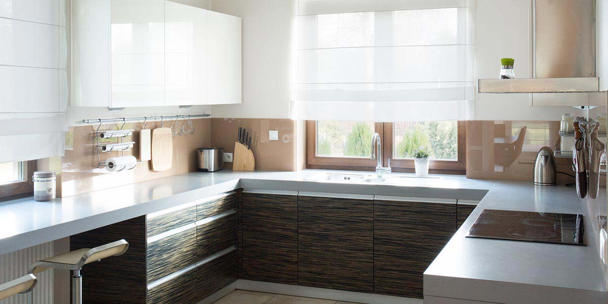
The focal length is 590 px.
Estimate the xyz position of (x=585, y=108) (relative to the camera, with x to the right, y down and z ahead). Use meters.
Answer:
(1.66, -0.26, 3.47)

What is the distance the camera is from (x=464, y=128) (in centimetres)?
473

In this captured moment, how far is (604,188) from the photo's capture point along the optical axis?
203 cm

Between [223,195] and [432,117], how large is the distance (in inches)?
67.5

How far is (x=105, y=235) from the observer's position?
140 inches

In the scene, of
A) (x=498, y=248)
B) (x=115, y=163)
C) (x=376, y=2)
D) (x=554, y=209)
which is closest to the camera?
(x=498, y=248)

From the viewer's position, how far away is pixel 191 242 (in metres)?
3.95

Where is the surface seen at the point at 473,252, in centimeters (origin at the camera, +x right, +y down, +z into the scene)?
(66, 39, 229)

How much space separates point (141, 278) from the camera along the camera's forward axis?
3521mm

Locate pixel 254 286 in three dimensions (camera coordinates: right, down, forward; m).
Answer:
(-0.39, 1.05, 4.62)

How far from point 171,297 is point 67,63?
1.57 metres

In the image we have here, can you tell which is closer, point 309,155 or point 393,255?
point 393,255

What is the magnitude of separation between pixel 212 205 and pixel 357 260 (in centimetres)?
112

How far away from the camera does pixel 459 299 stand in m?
1.95

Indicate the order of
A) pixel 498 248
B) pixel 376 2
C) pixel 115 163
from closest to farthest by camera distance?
pixel 498 248, pixel 115 163, pixel 376 2

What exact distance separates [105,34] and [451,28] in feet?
8.33

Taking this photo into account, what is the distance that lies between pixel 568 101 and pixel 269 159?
2.55 metres

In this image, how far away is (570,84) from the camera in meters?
2.67

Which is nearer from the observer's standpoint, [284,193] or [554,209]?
[554,209]

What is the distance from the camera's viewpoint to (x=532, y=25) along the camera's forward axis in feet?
13.2

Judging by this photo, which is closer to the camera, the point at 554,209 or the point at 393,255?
the point at 554,209

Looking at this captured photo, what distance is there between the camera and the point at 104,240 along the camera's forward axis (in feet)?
11.7

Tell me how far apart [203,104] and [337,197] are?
50.9 inches
